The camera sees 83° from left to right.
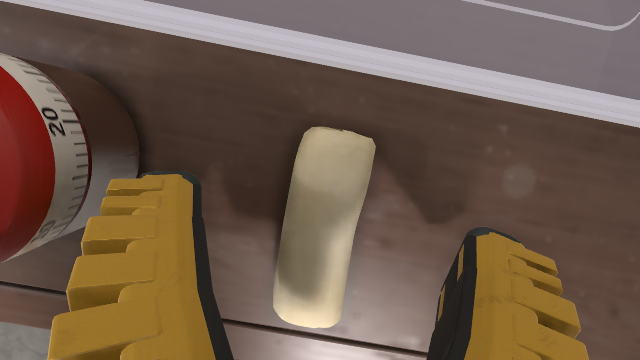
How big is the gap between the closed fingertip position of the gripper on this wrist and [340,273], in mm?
19

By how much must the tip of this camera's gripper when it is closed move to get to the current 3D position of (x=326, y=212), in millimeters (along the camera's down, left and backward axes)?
(-12, 0, -10)

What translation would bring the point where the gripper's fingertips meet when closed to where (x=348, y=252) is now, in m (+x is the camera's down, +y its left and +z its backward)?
(0.003, -0.008, -0.016)

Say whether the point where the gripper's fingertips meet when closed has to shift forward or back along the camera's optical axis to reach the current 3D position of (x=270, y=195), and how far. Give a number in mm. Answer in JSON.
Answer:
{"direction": "forward", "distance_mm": 33}

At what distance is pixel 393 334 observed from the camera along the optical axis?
15.8 cm

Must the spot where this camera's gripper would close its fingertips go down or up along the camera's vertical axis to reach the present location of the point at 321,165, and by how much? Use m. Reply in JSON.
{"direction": "up", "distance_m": 0.028}

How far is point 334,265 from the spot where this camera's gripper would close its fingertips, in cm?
1.5

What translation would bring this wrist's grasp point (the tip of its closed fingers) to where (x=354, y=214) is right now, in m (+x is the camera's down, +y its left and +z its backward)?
(-0.011, -0.010, -0.013)

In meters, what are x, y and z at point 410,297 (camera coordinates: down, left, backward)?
(0.050, -0.039, -0.156)

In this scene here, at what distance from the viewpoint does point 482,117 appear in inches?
5.73

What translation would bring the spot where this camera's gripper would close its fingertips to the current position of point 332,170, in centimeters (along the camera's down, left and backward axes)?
(-2.6, -0.2, -0.8)

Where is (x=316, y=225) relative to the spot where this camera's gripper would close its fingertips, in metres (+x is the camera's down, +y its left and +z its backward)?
(-0.007, 0.004, -0.010)

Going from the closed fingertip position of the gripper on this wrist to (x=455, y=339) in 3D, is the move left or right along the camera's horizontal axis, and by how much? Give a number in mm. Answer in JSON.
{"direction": "right", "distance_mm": 26}

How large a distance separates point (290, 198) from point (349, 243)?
0.027m

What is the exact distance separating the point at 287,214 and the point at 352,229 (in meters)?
0.024

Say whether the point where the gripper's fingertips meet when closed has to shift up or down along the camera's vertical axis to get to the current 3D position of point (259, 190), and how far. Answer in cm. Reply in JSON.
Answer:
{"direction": "up", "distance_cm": 1.9}

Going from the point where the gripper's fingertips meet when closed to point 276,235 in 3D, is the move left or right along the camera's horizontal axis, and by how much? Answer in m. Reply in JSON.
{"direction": "left", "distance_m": 0.020}

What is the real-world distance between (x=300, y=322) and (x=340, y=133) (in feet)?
0.228

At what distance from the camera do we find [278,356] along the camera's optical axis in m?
0.161

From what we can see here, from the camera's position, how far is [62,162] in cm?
9.9
